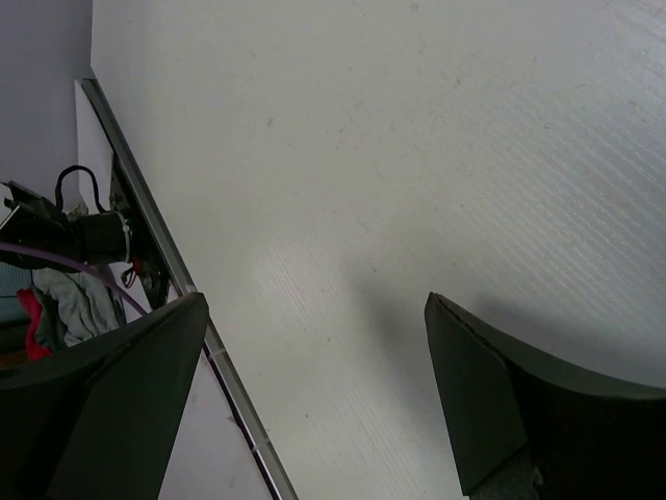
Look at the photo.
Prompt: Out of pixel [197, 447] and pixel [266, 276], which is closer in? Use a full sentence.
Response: From the camera's viewpoint, the closer of pixel [197, 447] and pixel [266, 276] is pixel [266, 276].

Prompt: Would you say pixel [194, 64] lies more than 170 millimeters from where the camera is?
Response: yes

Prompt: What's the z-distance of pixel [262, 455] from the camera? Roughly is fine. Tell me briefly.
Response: By my estimate, pixel [262, 455] is 340 millimeters from the camera.

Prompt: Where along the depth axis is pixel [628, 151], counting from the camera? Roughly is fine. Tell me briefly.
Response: In camera coordinates, pixel [628, 151] has a depth of 124 millimeters.

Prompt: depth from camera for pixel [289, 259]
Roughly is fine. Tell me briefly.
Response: Pixel [289, 259] has a depth from the camera of 273 millimeters.

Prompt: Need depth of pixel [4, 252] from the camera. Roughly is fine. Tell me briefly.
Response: The range from the camera to pixel [4, 252] is 413 millimeters.

